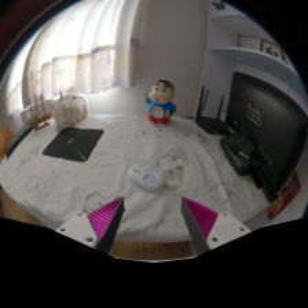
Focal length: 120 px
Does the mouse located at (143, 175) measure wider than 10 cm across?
no

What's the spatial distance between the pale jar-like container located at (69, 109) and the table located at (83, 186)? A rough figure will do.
About 42 cm.

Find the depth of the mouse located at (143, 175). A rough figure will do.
About 32 cm.

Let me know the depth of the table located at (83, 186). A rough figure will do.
I'd say 28 cm.

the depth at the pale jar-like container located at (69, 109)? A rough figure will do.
It's roughly 45 cm from the lens.

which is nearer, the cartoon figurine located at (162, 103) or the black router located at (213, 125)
The cartoon figurine, it seems.

